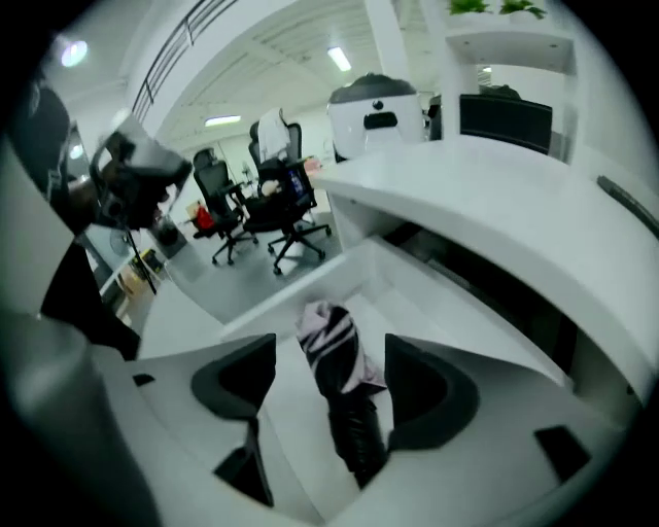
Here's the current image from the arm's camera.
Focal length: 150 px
Operator: How far off is the spot at 216,169 from whoever took this picture? Use a full sentence.
Robot: From where the picture was taken, the spot at 216,169 is about 122.7 cm away.
Operator: Could you estimate how far the spot at 253,266 is from the camera? Use a full sentence.
Robot: The estimated depth of the spot at 253,266 from the camera is 154.2 cm.
Operator: how far away is the spot at 338,280 from the camera in this shot
Tell me briefly.
Robot: The camera depth at the spot at 338,280 is 24.3 cm.
Operator: Which sits in front relative to the camera, the spot at 262,227 or the spot at 376,292? Use a full sentence.
Robot: Of the spot at 262,227 and the spot at 376,292, nearest the camera position is the spot at 376,292.
Operator: Is the spot at 425,331 or the spot at 276,151 the nearer one? Use a full sentence.
Robot: Between the spot at 425,331 and the spot at 276,151, the one that comes first in depth is the spot at 425,331.
